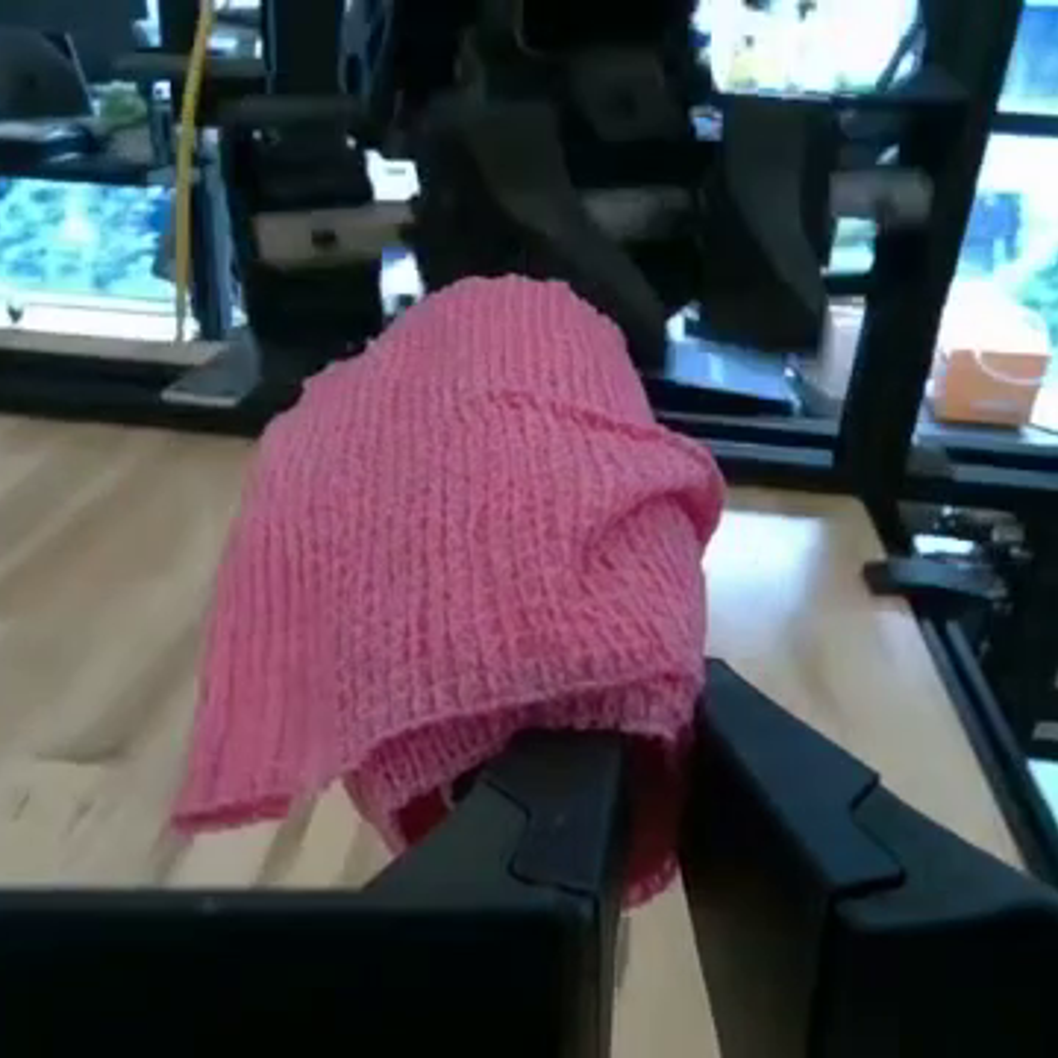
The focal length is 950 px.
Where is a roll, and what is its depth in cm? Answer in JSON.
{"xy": [462, 530], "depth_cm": 9.8}
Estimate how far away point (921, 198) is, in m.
0.250
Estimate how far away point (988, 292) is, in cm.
318.1
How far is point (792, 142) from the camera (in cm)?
21.7
